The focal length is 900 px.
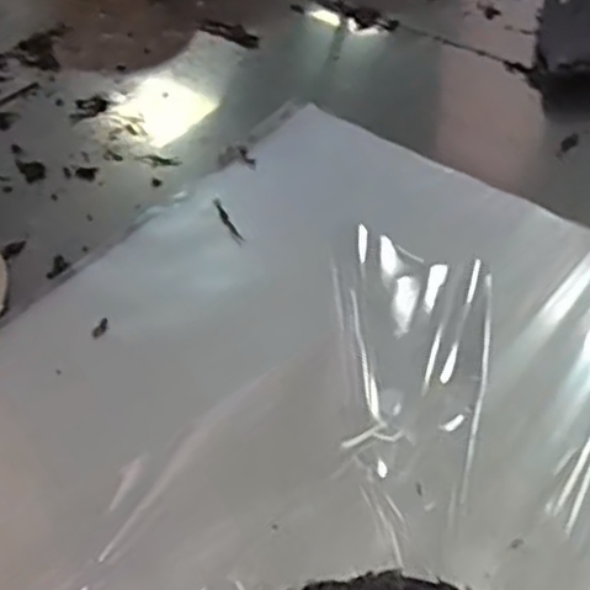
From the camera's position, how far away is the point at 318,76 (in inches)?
32.87

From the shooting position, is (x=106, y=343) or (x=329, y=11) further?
(x=329, y=11)

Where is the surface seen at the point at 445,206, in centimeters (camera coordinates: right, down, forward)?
(11.8, -6.9, 69.5)

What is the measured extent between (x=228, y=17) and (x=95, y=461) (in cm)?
55.1

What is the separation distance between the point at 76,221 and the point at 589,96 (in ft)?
1.59

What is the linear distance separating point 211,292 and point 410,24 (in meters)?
0.44

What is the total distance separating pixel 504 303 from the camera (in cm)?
64.6

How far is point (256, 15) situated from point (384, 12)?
0.14 meters

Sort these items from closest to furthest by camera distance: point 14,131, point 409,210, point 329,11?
1. point 409,210
2. point 14,131
3. point 329,11

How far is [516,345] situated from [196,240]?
250 millimetres

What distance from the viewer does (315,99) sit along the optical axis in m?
0.80

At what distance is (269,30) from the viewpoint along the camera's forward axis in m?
0.92

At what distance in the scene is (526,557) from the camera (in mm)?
497

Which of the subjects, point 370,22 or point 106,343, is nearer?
point 106,343

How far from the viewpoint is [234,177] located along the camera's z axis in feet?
2.42

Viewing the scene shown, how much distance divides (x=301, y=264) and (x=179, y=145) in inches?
7.59

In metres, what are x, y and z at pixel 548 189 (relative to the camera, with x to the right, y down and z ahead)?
(0.221, -0.092, 0.769)

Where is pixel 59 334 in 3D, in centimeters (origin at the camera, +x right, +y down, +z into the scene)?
(-15.9, 2.6, 61.9)

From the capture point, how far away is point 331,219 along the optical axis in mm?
687

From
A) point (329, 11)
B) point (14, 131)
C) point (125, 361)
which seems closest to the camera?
point (125, 361)

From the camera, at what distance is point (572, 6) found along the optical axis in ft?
3.15

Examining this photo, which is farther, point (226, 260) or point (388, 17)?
point (388, 17)

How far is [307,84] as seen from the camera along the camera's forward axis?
0.82 m
